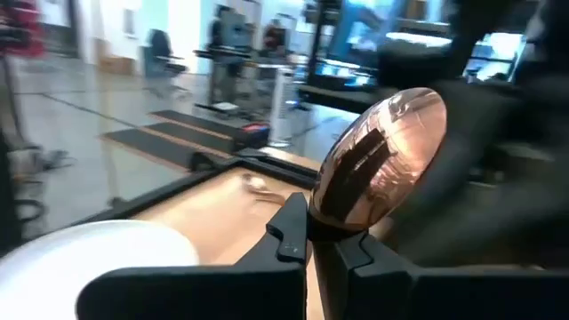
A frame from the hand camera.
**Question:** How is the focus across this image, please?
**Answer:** Sharper up close, with a blurry background.

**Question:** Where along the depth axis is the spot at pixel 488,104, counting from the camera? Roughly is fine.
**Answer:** roughly 11 centimeters

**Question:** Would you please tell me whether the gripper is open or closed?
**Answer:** The gripper is closed around an object.

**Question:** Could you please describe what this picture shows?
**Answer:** A black gripper holds up a shiny, copper-coloured spoon-like object above a light brown surface with a white round item on it, in a large indoor room with equipment in the background.

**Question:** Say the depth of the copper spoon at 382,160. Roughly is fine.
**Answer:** roughly 7 centimeters

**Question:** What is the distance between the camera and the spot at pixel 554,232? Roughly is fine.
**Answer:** roughly 10 centimeters

